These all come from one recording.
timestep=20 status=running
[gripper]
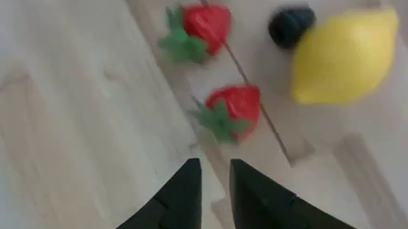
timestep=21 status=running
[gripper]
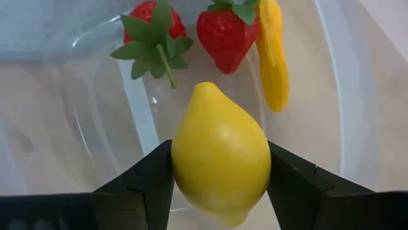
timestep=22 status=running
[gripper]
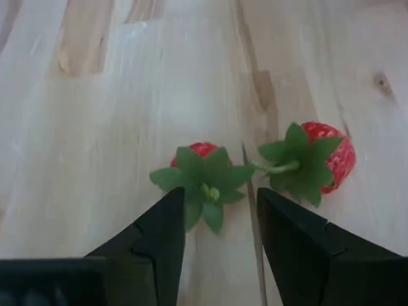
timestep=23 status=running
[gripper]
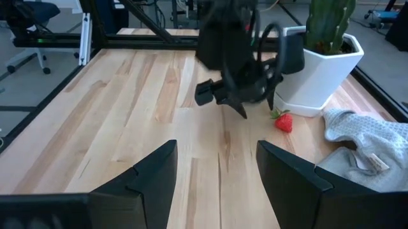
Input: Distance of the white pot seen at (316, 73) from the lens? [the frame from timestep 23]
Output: 13.2 in
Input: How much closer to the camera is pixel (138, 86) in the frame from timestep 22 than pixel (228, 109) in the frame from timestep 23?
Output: 10.0 in
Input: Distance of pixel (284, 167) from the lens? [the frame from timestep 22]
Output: 4.5 in
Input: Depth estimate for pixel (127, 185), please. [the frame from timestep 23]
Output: 2.4 in
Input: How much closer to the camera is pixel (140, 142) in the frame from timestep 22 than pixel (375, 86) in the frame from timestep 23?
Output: 12.5 in
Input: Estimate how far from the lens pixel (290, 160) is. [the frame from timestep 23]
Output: 3.2 in
